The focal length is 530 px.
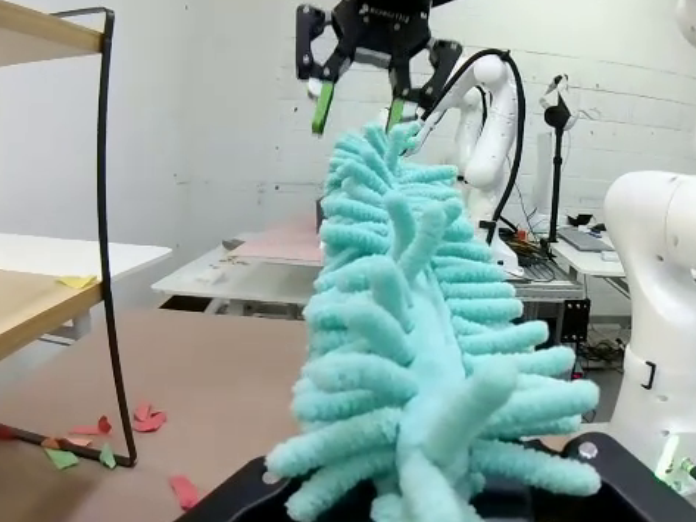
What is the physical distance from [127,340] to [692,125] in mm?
3754

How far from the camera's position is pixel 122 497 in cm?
36.4

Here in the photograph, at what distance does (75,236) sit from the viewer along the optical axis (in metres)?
2.116

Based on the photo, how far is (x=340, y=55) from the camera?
14.16 inches

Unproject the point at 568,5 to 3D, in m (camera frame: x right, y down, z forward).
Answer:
(1.414, -1.675, 2.974)

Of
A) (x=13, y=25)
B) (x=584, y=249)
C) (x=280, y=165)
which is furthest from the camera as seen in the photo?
(x=280, y=165)

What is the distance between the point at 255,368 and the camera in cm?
62.0

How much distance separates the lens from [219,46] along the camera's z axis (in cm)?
310.8

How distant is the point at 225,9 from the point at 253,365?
3.045 meters

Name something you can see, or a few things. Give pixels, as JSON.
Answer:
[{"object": "chenille strands", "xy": [417, 359]}]

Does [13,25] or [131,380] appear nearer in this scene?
[13,25]

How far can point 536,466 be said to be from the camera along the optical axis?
89 mm

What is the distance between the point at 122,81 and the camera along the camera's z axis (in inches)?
93.50

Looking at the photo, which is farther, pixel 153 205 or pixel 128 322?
pixel 153 205

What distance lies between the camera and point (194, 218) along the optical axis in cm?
334.0

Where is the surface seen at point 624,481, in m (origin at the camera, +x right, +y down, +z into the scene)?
(0.052, 0.043, 0.086)

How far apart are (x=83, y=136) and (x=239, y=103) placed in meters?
1.270

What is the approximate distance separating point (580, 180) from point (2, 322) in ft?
11.208
